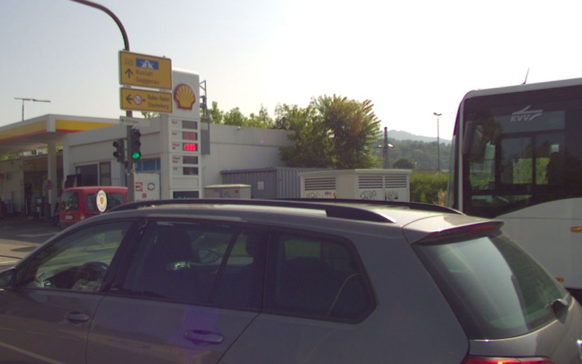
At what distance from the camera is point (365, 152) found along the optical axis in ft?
84.0

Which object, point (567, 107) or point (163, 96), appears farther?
point (163, 96)

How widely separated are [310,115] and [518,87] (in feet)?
61.1

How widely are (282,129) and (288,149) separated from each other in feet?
4.57

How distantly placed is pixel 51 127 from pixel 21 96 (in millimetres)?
26431

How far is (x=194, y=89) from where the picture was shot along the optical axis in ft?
56.5

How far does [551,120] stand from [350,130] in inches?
680

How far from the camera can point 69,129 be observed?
26.6 metres

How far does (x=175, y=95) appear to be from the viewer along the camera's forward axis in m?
16.0

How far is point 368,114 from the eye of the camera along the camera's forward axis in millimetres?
24948

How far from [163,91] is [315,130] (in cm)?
1100

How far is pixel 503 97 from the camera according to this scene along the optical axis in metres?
8.11

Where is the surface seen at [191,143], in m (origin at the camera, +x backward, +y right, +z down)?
(-16.23, -2.96, -1.11)

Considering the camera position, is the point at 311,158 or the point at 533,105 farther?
the point at 311,158

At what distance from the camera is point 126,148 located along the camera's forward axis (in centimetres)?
2345

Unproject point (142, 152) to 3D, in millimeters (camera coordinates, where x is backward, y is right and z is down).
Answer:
(-22627, -6219, -1225)

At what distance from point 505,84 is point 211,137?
1595 centimetres

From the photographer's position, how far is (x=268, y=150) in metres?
25.6

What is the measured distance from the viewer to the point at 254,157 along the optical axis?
24.8m

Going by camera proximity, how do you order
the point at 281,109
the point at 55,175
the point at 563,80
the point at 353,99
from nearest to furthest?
the point at 563,80
the point at 353,99
the point at 281,109
the point at 55,175

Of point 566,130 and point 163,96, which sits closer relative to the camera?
point 566,130

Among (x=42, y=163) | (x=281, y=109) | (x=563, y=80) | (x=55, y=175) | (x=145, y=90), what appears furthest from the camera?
(x=42, y=163)

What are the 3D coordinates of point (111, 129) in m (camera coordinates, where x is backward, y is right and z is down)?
(-23.93, -7.98, -2.26)
